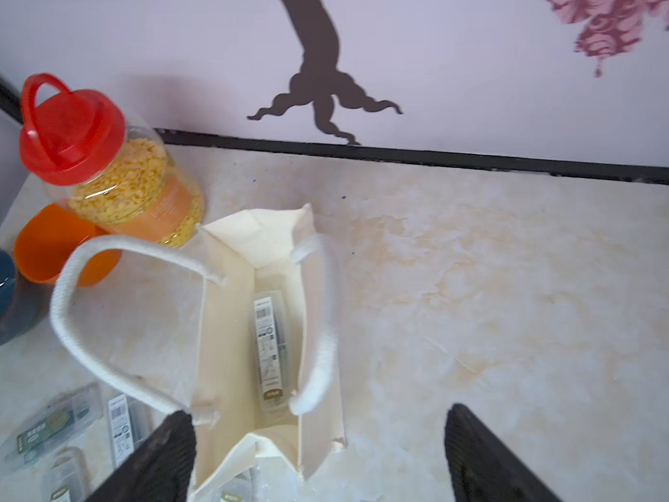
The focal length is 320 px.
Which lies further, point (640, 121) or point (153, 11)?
point (640, 121)

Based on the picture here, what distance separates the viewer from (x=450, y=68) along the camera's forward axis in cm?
41.4

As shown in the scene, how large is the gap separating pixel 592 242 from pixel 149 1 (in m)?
0.65

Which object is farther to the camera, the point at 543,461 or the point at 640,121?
the point at 640,121

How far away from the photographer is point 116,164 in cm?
35.8

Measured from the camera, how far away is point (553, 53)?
382mm

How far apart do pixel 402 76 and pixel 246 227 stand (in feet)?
0.92

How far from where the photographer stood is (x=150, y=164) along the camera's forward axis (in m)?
0.39

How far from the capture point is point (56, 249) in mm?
481

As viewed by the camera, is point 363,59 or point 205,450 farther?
point 363,59

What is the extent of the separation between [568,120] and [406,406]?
16.36 inches

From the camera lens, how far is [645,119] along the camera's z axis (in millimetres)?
432

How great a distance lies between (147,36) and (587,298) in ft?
2.21

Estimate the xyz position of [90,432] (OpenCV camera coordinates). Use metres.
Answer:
(-0.323, 0.224, 0.414)

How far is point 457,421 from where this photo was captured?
92 mm

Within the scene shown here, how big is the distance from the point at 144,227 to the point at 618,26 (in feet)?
1.92

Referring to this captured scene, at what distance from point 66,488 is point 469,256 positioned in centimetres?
57.8

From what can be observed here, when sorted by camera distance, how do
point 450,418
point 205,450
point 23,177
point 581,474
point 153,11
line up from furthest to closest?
point 23,177 > point 153,11 > point 581,474 > point 205,450 > point 450,418

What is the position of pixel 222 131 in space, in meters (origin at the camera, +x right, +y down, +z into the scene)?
(-0.204, -0.202, 0.576)

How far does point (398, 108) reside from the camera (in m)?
0.48

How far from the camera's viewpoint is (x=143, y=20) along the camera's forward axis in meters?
0.42

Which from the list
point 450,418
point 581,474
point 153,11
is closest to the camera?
point 450,418

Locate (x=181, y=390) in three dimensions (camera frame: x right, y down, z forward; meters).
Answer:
(-0.205, 0.173, 0.423)
